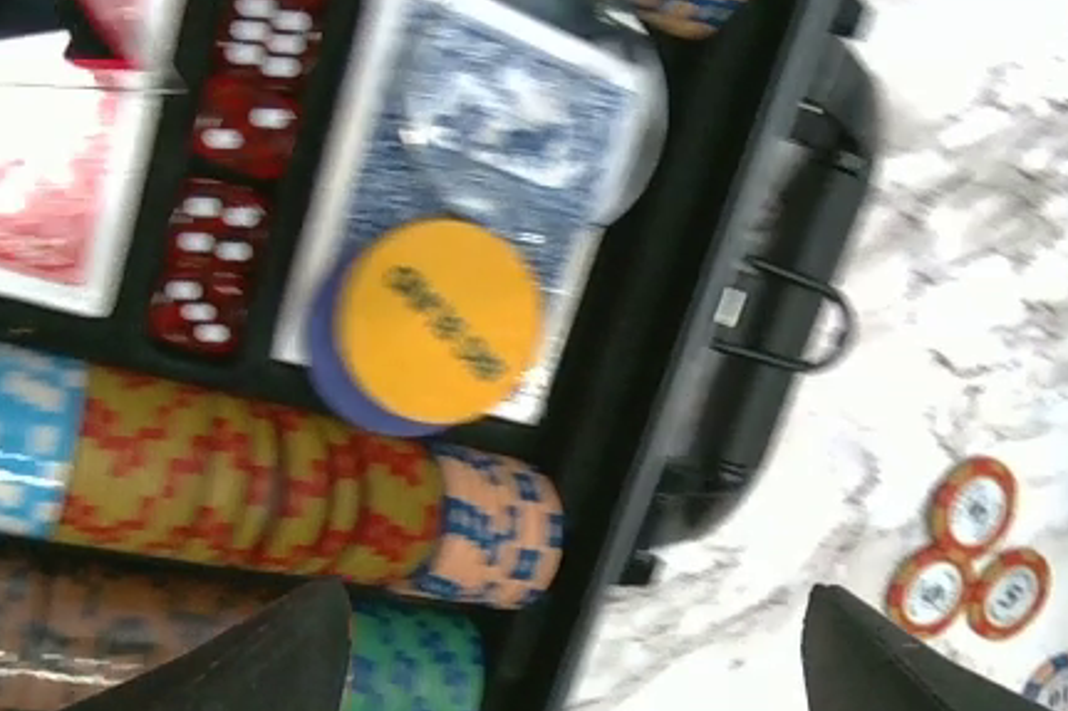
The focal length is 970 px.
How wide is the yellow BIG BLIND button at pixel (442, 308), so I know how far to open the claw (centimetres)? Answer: Somewhere near 4.6 centimeters.
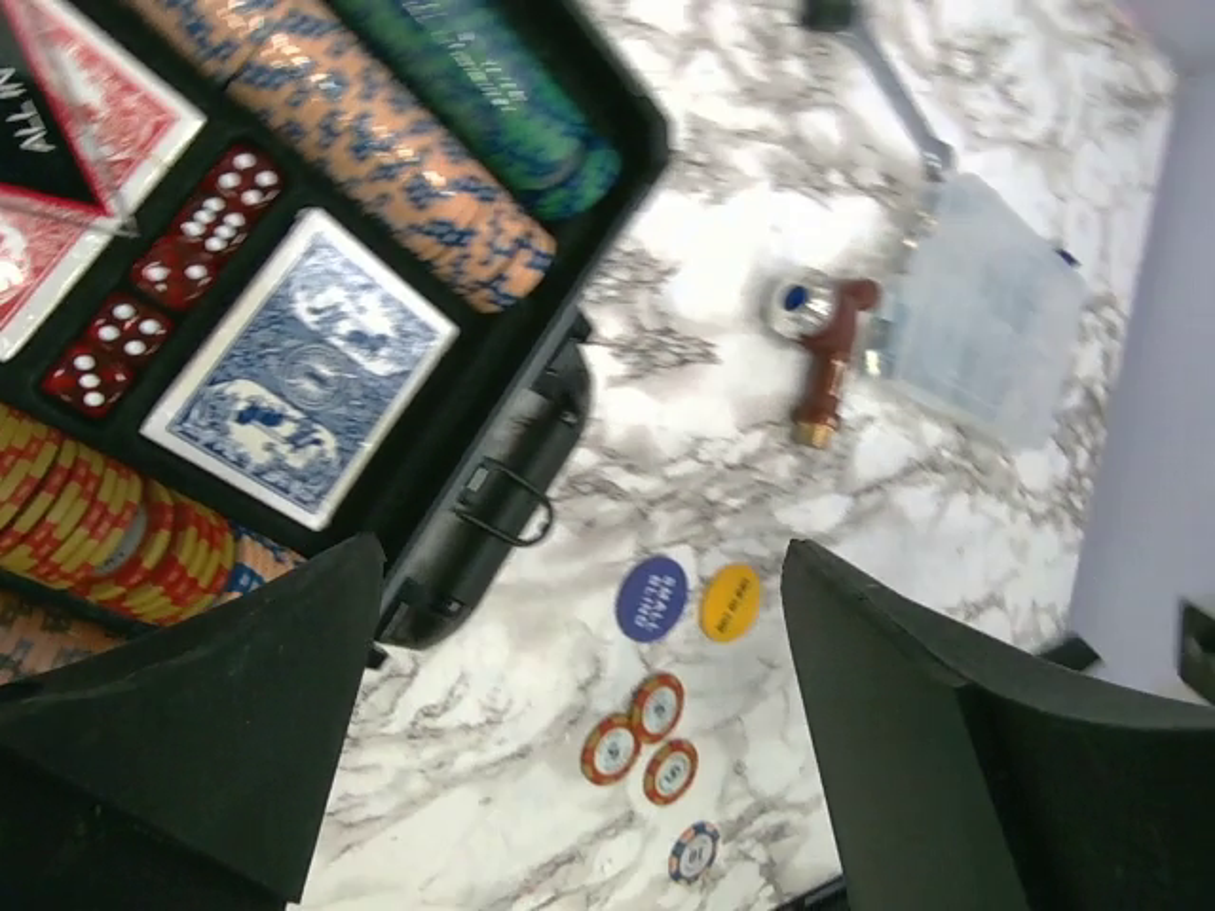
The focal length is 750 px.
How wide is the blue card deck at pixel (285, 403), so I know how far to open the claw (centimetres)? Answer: Somewhere near 6.2 centimeters.
